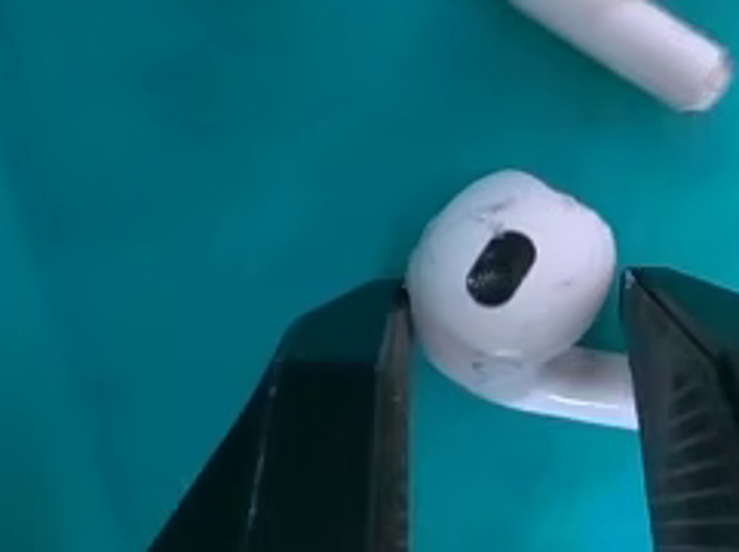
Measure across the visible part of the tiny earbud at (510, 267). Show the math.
Actual size ≈ 2.0 cm
Opposite edges: (499, 173), (527, 410)
Apparent size = √((527 - 499)² + (410 - 173)²) = 239 px
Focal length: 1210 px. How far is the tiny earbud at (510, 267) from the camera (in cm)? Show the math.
Distance = focal length · actual size / apparent size = 1210 · 2.0 / 239 = 10.1 cm
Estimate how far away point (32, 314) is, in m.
0.101
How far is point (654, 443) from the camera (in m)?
0.091
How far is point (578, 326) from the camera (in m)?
0.100
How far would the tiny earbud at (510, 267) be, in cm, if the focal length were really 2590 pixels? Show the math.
Distance = focal length · actual size / apparent size = 2590 · 2.0 / 239 = 21.7 cm
